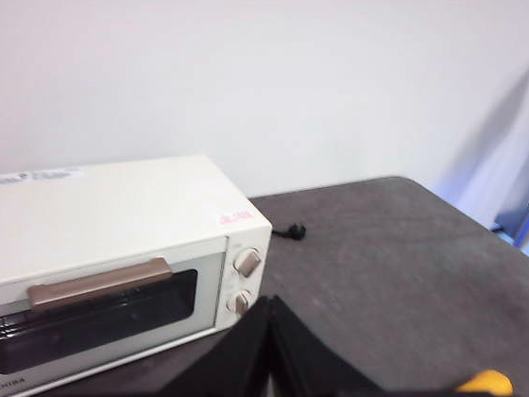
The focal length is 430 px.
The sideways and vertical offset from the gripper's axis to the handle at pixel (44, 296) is 21 centimeters left and 13 centimeters down.
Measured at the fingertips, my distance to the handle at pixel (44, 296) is 35 centimeters.
